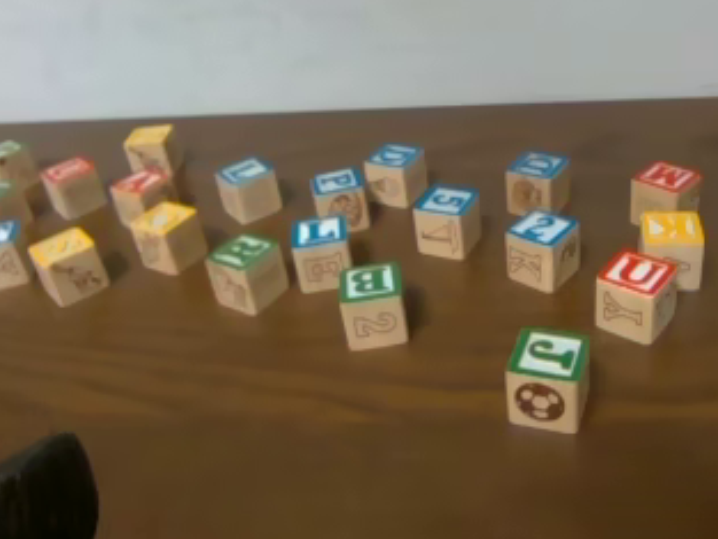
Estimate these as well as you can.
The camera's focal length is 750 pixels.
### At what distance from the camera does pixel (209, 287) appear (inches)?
~17.6 in

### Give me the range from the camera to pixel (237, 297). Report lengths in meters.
~0.418 m

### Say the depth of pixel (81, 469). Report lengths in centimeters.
~9.8 cm

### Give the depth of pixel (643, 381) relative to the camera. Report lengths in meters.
~0.329 m

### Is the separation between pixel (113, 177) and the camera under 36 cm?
No

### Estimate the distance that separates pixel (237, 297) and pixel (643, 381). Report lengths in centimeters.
~21.6 cm

